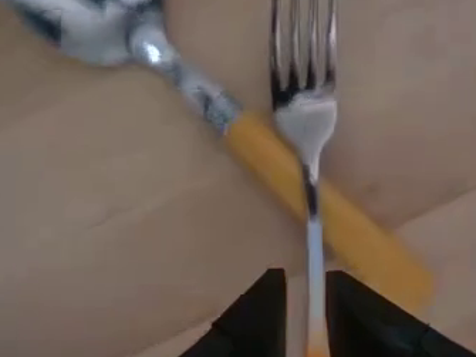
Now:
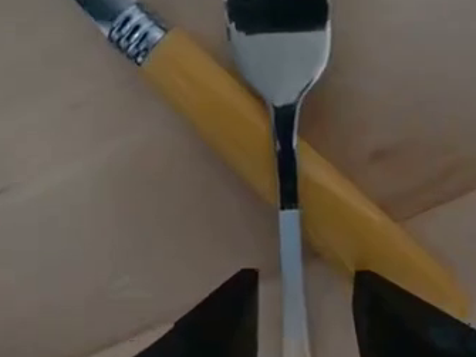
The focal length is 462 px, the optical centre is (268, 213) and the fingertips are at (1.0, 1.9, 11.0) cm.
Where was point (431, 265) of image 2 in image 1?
[411, 257]
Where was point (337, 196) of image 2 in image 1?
[345, 217]
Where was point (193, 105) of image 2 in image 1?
[258, 159]
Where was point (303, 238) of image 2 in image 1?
[323, 243]
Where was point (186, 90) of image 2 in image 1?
[254, 149]
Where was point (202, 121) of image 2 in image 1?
[262, 168]
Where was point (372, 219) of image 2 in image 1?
[369, 231]
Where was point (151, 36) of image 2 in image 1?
[230, 113]
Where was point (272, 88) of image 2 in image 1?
[300, 145]
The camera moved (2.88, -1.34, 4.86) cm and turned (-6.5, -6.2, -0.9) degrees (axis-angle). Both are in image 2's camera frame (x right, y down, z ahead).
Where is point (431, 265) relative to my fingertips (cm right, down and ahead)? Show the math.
In image 1: (411, 257)
Lens distortion: small
With the camera's turn undone = (411, 257) rotated by (6.5, 6.2, 0.9) degrees = (467, 208)
Disparity in y = 208 - 265 = -57 px
Pixels from centre = 208 - 213 = -5 px
Depth = (focal length * move down - pixels from centre * move ahead) / disparity = (462 * (-1.34) - (-5) * 4.86) / (-57) = (-619.08 - (-24.3)) / (-57) = -594.78 / (-57) = 10.4 cm
Right of the camera = (x - centre x) * depth / focal length = (431 - 268) * 10.4 / 462 = 3.7 cm
Down from the camera = (y - centre y) * depth / focal length = (265 - 213) * 10.4 / 462 = 1.2 cm
Offset = (right, down, depth) - fingertips = (3.7, 1.2, 10.4) - (1.0, 1.9, 11.0) = (2.7, -0.7, -0.6) cm
Between the fingers? maybe
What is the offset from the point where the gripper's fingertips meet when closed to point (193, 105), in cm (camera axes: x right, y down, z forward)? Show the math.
In image 1: (258, 159)
Lens distortion: small
With the camera's turn undone = (258, 159) rotated by (6.5, 6.2, 0.9) degrees = (310, 105)
Disparity in x = 310 - 193 = 117 px
Pixels from centre = 310 - 268 = 42 px
Depth = (focal length * move right - pixels from centre * move ahead) / disparity = (462 * 2.88 - 42 * 4.86) / 117 = (1330.56 - 204.12) / 117 = 1126.44 / 117 = 9.6 cm
Right of the camera = (x - centre x) * depth / focal length = (193 - 268) * 9.6 / 462 = -1.6 cm
Down from the camera = (y - centre y) * depth / focal length = (105 - 213) * 9.6 / 462 = -2.2 cm
Offset = (right, down, depth) - fingertips = (-1.6, -2.2, 9.6) - (1.0, 1.9, 11.0) = (-2.6, -4.1, -1.4) cm
Between the fingers? no
